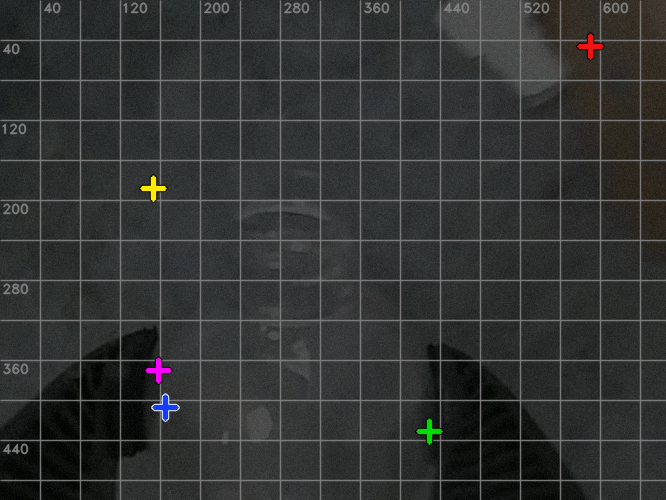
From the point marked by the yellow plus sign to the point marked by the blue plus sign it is 0.121m.
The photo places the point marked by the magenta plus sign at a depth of 0.122m.
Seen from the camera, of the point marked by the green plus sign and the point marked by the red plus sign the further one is the point marked by the red plus sign.
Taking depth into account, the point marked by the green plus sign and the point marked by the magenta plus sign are 0.043m apart.
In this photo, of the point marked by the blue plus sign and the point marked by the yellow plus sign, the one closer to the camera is the point marked by the blue plus sign.
